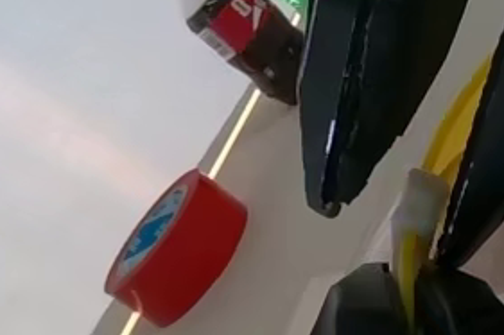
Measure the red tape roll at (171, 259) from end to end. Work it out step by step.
Actual size ≈ 10.2 cm
Edge pixels: (136, 308), (222, 190)
Size in pixels = √((222 - 136)² + (308 - 190)²) = 146 px
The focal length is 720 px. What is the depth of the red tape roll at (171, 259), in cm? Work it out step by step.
Depth = focal length · actual size / size in pixels = 720 · 10.2 / 146 = 50.3 cm
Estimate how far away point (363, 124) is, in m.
0.100
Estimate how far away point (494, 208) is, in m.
0.089
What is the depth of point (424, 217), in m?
0.090
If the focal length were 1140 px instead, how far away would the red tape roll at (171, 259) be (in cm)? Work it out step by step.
Depth = focal length · actual size / size in pixels = 1140 · 10.2 / 146 = 79.6 cm
